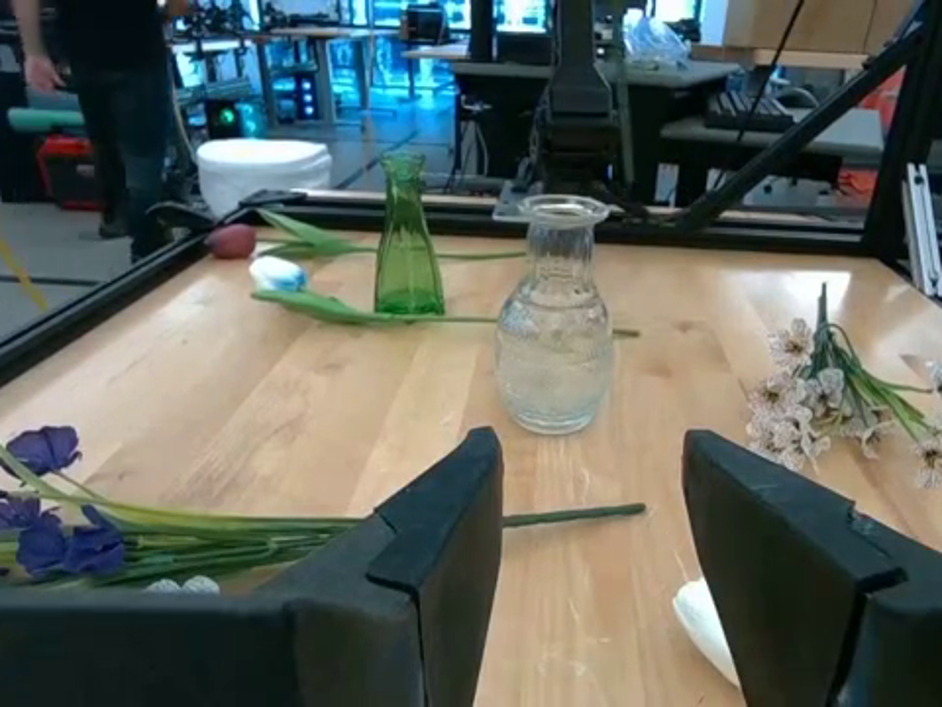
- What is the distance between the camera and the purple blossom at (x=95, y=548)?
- It's 23.9 cm away.
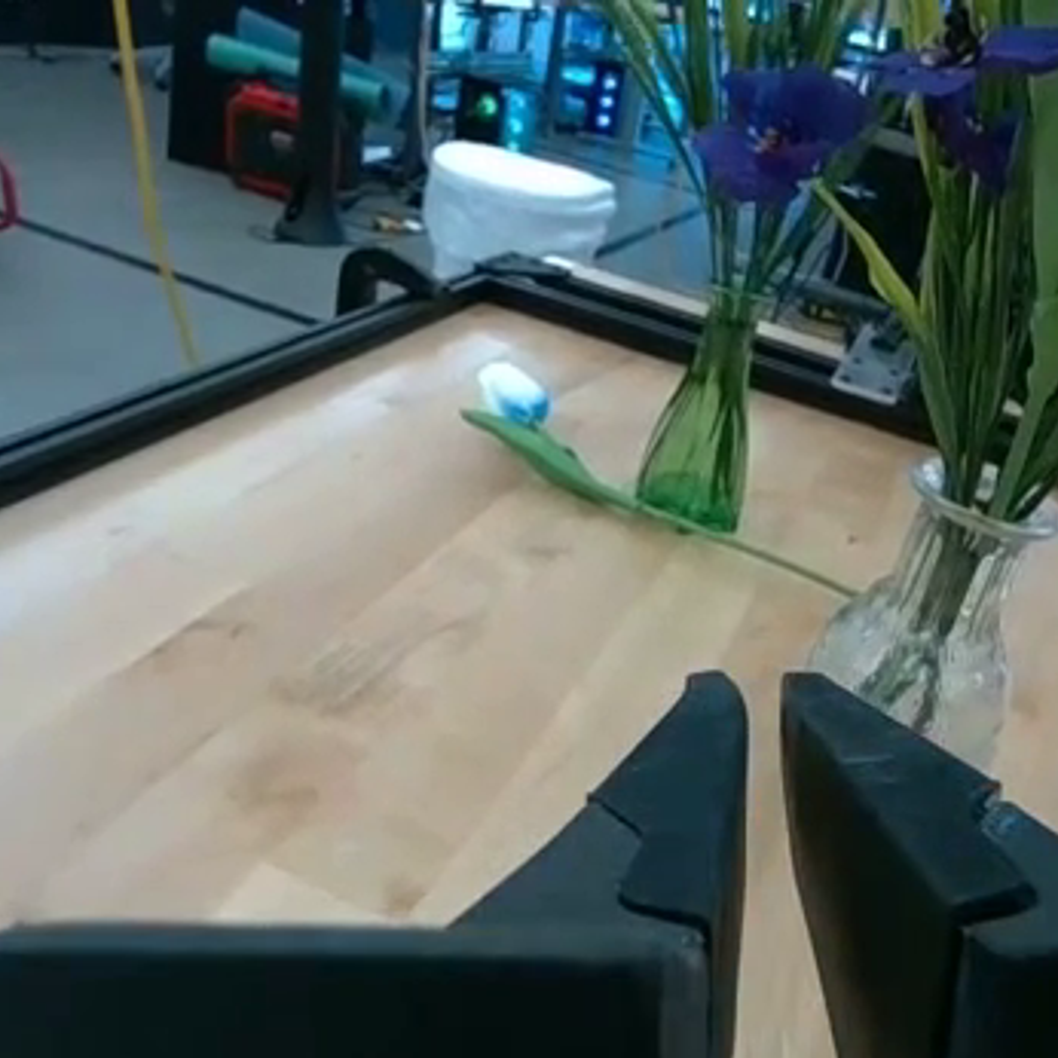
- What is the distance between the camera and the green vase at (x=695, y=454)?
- It's 52.5 cm away.
